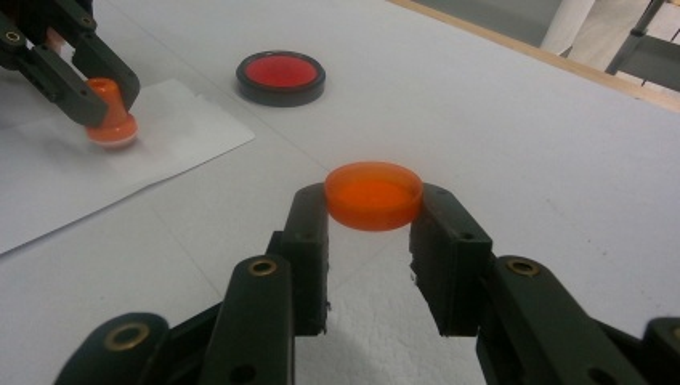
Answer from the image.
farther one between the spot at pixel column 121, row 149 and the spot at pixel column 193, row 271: the spot at pixel column 121, row 149
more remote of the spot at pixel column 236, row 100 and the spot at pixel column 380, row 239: the spot at pixel column 236, row 100
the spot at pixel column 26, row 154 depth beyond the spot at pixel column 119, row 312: 0.058 metres
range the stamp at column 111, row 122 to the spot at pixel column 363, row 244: 0.153 metres
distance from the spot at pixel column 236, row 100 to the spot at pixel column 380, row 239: 0.156 metres
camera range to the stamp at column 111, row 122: 0.191 metres
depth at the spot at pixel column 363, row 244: 0.175 metres
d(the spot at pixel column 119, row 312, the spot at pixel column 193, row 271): 0.031 metres
